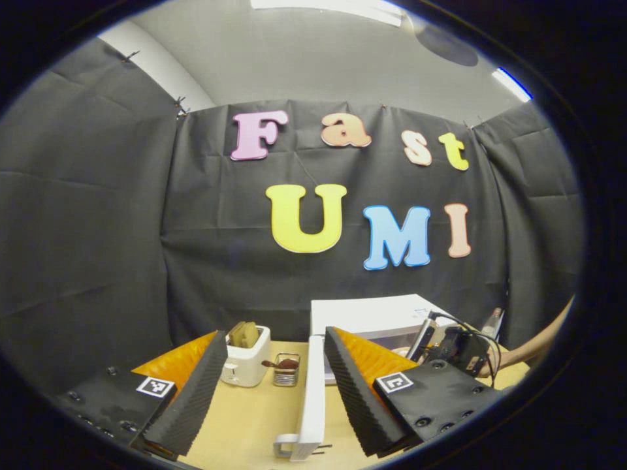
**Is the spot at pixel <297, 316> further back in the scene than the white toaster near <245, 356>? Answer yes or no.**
Yes

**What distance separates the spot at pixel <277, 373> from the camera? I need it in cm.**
About 49.4 centimetres

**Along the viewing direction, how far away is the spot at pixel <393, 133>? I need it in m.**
About 0.989 metres

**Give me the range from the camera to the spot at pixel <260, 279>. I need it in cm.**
About 83.6 centimetres

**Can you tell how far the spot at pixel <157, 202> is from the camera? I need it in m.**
About 0.745 metres

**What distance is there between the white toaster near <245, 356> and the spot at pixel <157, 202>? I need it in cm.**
About 82.5 centimetres

